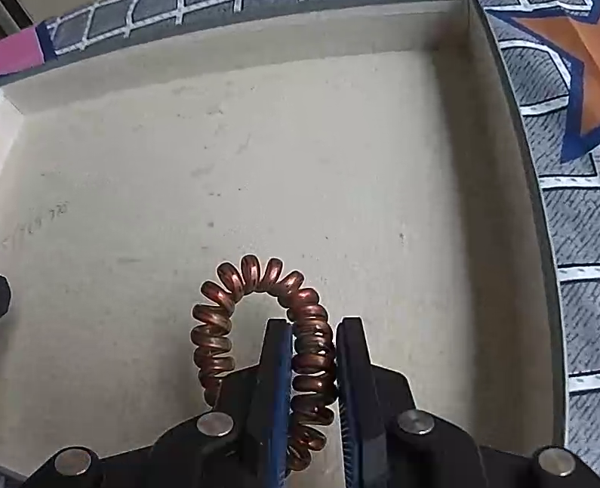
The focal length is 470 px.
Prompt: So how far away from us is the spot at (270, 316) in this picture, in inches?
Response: 6.5

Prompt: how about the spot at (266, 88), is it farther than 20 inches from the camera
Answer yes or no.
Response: no

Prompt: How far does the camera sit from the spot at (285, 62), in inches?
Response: 8.7

